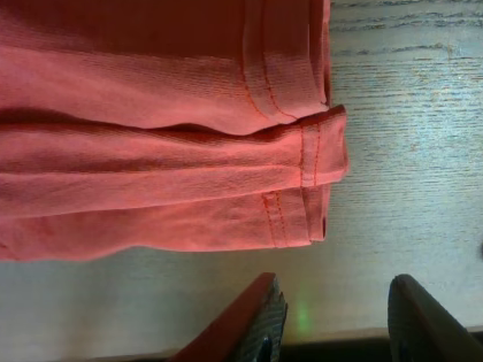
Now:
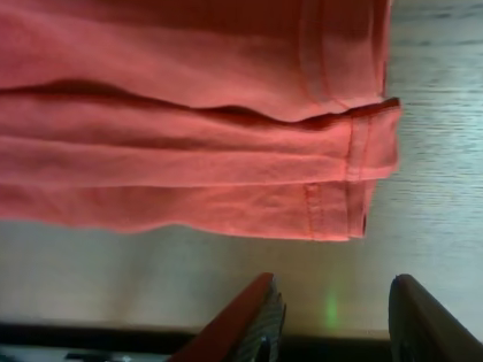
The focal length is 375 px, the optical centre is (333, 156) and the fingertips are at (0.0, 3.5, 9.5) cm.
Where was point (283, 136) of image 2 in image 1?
[237, 149]
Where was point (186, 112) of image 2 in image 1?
[138, 133]
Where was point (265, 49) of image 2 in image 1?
[211, 68]
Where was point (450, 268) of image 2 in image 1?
[409, 261]
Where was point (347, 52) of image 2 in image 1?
[289, 66]
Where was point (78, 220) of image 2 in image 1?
[26, 253]
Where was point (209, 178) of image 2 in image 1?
[167, 197]
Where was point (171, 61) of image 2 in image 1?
[118, 85]
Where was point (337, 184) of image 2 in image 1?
[294, 191]
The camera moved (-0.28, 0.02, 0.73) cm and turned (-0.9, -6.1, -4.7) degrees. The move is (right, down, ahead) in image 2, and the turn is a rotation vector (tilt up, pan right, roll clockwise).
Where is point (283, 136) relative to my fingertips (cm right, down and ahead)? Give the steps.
Same point in image 1: (237, 149)
Lens distortion: small
With the camera's turn undone = (237, 149) rotated by (0.9, 6.1, 4.7) degrees = (280, 137)
Disparity in x = 280 - 283 = -3 px, too small to triangulate
Depth by eye ≈ 14.4 cm
Right of the camera = (x - centre x) × depth / focal length = (283 - 333) × 14.4 / 375 = -1.9 cm
Down from the camera = (y - centre y) × depth / focal length = (136 - 156) × 14.4 / 375 = -0.8 cm
From the fingertips = (right, down, depth) - fingertips = (-1.9, -0.8, 14.4) - (0.0, 3.5, 9.5) = (-1.9, -4.3, 4.9) cm
Between the fingers? no
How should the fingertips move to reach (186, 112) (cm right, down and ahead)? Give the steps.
Same point in image 1: (138, 133)
Lens distortion: small
With the camera's turn undone = (138, 133) rotated by (0.9, 6.1, 4.7) degrees = (189, 115)
Disparity in x = 189 - 186 = 3 px, too small to triangulate
Depth by eye ≈ 14.2 cm
Right of the camera = (x - centre x) × depth / focal length = (186 - 333) × 14.2 / 375 = -5.6 cm
Down from the camera = (y - centre y) × depth / focal length = (112 - 156) × 14.2 / 375 = -1.7 cm
From the fingertips = (right, down, depth) - fingertips = (-5.6, -1.7, 14.2) - (0.0, 3.5, 9.5) = (-5.6, -5.2, 4.7) cm
Between the fingers? no
